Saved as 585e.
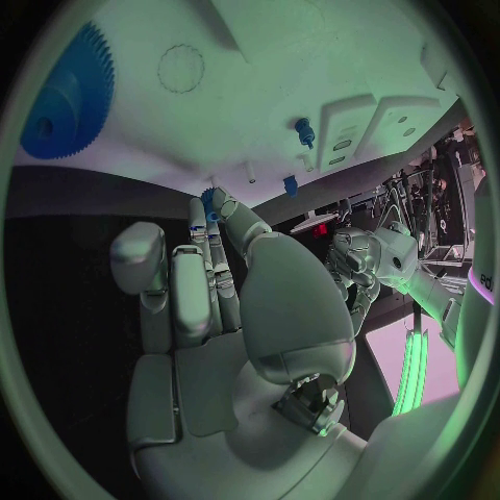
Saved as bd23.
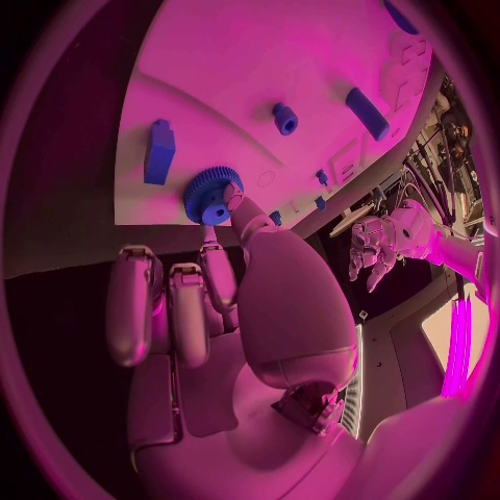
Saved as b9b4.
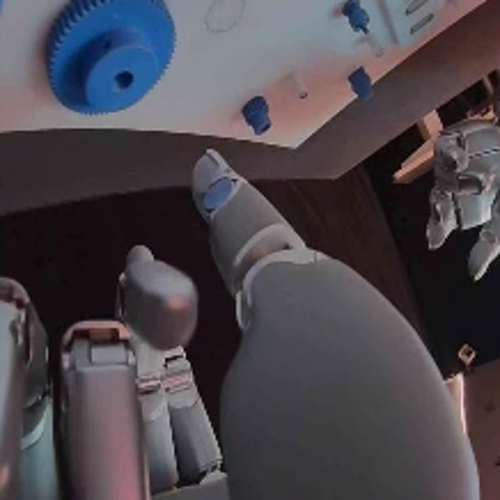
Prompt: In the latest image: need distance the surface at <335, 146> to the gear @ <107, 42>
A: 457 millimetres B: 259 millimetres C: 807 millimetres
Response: A: 457 millimetres

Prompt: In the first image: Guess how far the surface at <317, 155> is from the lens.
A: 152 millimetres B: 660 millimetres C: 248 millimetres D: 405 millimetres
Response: A: 152 millimetres

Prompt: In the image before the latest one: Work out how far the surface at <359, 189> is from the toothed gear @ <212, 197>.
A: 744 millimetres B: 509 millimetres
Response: B: 509 millimetres

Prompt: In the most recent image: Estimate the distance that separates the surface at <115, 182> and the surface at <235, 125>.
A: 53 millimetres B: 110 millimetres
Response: B: 110 millimetres

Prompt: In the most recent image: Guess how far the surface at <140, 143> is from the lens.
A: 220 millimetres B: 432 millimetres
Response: A: 220 millimetres

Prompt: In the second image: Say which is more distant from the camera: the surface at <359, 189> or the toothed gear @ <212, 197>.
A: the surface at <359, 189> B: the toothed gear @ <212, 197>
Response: A: the surface at <359, 189>

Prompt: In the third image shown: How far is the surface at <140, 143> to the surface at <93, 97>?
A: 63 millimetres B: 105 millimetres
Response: B: 105 millimetres

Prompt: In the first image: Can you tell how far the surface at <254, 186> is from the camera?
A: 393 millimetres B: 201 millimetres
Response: B: 201 millimetres

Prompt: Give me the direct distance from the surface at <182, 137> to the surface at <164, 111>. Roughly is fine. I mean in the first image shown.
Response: 23 millimetres

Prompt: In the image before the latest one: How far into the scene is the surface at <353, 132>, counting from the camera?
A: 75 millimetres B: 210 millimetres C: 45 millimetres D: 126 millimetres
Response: D: 126 millimetres

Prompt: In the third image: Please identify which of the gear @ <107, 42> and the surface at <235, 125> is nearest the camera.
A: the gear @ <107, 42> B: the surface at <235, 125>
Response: A: the gear @ <107, 42>

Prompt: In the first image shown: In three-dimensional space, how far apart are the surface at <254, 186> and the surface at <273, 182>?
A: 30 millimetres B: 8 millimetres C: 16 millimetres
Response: A: 30 millimetres

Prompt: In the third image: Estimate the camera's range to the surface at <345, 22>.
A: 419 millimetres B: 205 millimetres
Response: B: 205 millimetres

